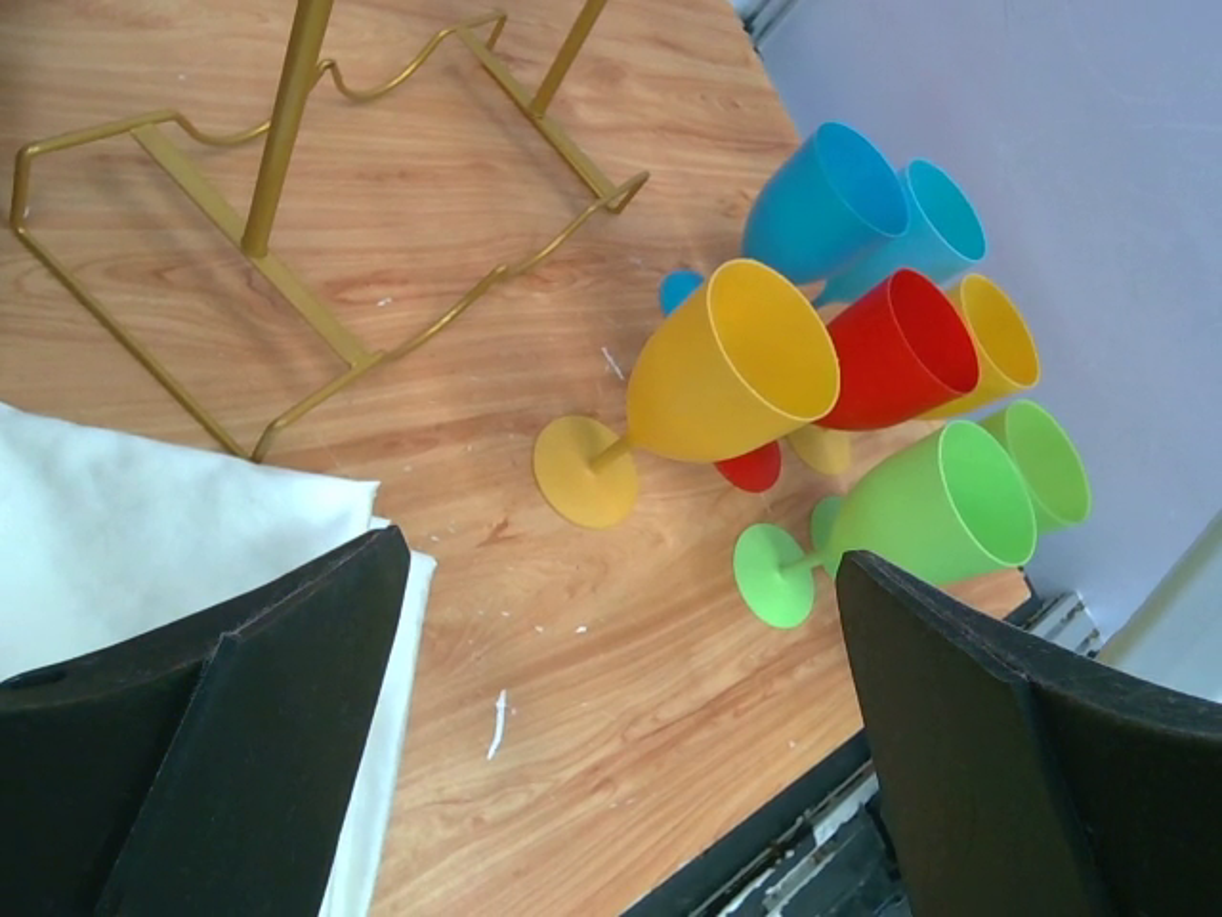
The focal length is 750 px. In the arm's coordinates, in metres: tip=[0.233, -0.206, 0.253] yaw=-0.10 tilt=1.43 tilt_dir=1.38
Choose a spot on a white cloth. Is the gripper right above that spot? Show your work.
White cloth: at (128, 533)
Where the gripper would land: (328, 735)
Offset right in the image ≈ -0.099 m
Offset up in the image ≈ 0.064 m
Image right, in the arm's axes = (cos(yaw), sin(yaw)) = (cos(-0.10), sin(-0.10)) = (0.995, -0.100)
Image up, in the arm's axes = (-sin(yaw), cos(yaw)) = (0.100, 0.995)
Move = offset right × image right + offset up × image up = -0.099 × (0.995, -0.100) + 0.064 × (0.100, 0.995) = (-0.092, 0.074) m
New position = tip + move = (0.233, -0.206) + (-0.092, 0.074) = (0.141, -0.132) m
Length of the move = √((-0.092)² + 0.074²) = 0.118 m
Lined up (within 0.02 m)? 0.118 ≥ 0.02, so no
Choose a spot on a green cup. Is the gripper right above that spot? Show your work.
Green cup: at (1045, 457)
Where the gripper would land: (328, 735)
Offset right in the image ≈ 0.372 m
Offset up in the image ≈ 0.191 m
Image right, in the arm's axes = (cos(yaw), sin(yaw)) = (cos(-0.10), sin(-0.10)) = (0.995, -0.100)
Image up, in the arm's axes = (-sin(yaw), cos(yaw)) = (0.100, 0.995)
Move = offset right × image right + offset up × image up = 0.372 × (0.995, -0.100) + 0.191 × (0.100, 0.995) = (0.389, 0.153) m
New position = tip + move = (0.233, -0.206) + (0.389, 0.153) = (0.622, -0.053) m
Length of the move = √(0.389² + 0.153²) = 0.418 m
Lined up (within 0.02 m)? 0.418 ≥ 0.02, so no
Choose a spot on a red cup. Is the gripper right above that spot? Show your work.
Red cup: at (905, 348)
Where the gripper would land: (328, 735)
Offset right in the image ≈ 0.223 m
Offset up in the image ≈ 0.202 m
Image right, in the arm's axes = (cos(yaw), sin(yaw)) = (cos(-0.10), sin(-0.10)) = (0.995, -0.100)
Image up, in the arm's axes = (-sin(yaw), cos(yaw)) = (0.100, 0.995)
Move = offset right × image right + offset up × image up = 0.223 × (0.995, -0.100) + 0.202 × (0.100, 0.995) = (0.242, 0.179) m
New position = tip + move = (0.233, -0.206) + (0.242, 0.179) = (0.475, -0.027) m
Length of the move = √(0.242² + 0.179²) = 0.301 m
Lined up (within 0.02 m)? 0.301 ≥ 0.02, so no
